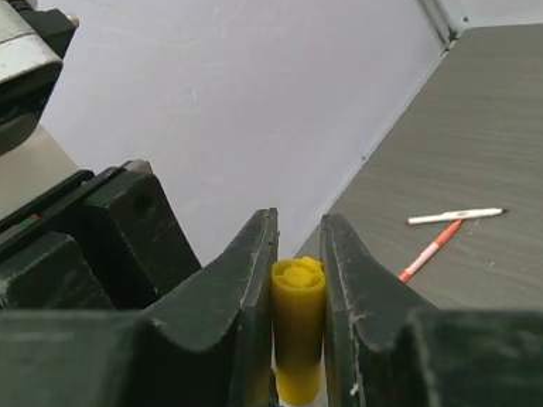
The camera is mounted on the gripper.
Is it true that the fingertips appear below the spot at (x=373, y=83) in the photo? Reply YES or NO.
YES.
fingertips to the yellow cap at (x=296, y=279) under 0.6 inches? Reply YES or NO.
NO.
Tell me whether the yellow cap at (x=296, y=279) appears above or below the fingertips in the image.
Below.
